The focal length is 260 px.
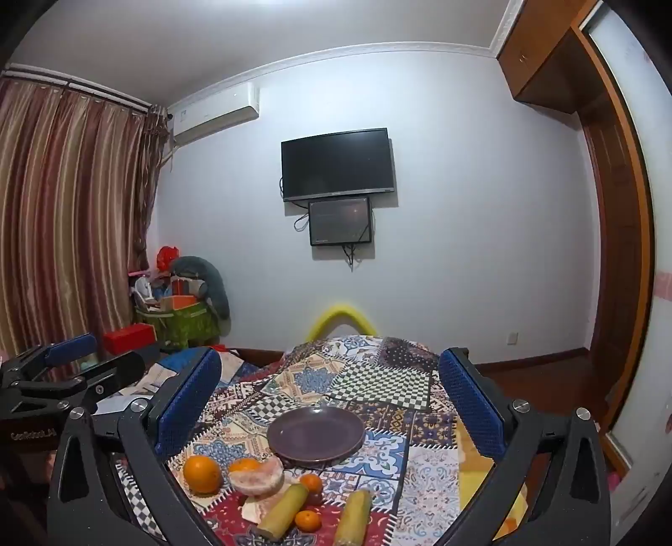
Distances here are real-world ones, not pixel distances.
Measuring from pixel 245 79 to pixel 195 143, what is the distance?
2.334ft

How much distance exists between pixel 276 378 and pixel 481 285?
4.692 feet

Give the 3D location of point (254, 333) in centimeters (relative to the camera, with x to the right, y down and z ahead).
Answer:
(-56.3, 41.9, 190.1)

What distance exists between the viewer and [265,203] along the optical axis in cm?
175.2

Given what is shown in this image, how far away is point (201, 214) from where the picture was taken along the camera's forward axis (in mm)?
1880

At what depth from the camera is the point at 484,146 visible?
4.431 ft

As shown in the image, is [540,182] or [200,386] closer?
[200,386]

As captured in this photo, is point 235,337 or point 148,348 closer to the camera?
point 148,348

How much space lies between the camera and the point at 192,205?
189.4 centimetres

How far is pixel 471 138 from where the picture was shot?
1.363 meters

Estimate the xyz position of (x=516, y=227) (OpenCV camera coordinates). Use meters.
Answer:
(1.252, -0.344, 1.381)

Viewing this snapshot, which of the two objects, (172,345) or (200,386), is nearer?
(200,386)

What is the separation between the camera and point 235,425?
465 mm

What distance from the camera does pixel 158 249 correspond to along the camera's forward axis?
2.021 meters

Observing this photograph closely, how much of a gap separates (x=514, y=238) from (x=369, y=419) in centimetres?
156.0

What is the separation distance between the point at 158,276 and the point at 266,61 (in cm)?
196.5

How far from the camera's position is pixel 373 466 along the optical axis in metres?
0.350

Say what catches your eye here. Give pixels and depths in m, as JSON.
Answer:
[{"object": "empty purple plate", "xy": [316, 435], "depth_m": 0.459}]
